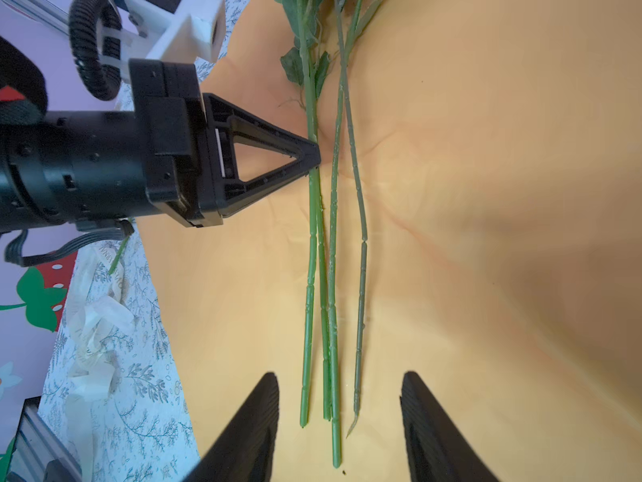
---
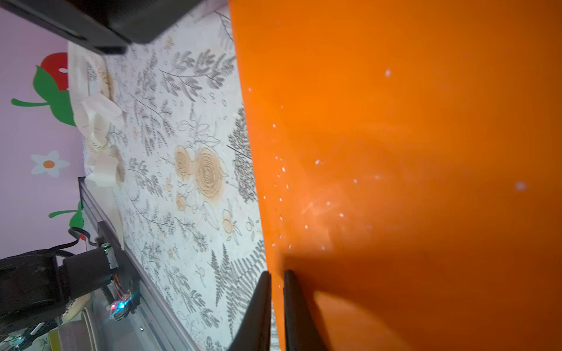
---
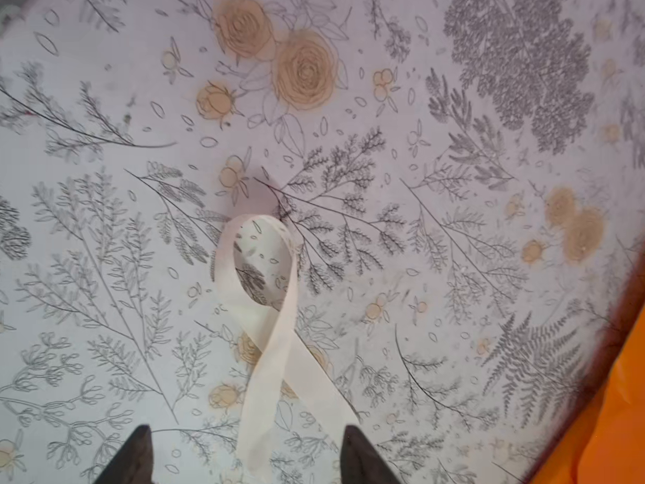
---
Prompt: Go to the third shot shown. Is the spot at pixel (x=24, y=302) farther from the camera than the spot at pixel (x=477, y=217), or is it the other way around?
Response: That's the spot at pixel (x=477, y=217).

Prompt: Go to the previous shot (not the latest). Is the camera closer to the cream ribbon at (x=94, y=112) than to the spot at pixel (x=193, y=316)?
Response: No.

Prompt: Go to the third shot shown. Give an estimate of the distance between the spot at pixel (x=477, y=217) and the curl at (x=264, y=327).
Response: I'd say 0.177 metres.

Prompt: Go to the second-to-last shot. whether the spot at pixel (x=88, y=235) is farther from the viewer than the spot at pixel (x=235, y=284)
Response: Yes.

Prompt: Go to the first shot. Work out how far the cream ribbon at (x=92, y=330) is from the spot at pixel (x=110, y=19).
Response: That's roughly 0.435 metres.

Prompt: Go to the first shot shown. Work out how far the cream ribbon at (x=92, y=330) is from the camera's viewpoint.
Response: Roughly 0.443 metres from the viewpoint.

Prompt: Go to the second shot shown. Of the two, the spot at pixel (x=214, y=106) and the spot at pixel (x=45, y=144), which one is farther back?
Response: It's the spot at pixel (x=45, y=144).

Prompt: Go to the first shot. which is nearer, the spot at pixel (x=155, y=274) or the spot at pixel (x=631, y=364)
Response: The spot at pixel (x=631, y=364).

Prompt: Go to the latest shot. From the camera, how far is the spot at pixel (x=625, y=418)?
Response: 0.382 metres, roughly.

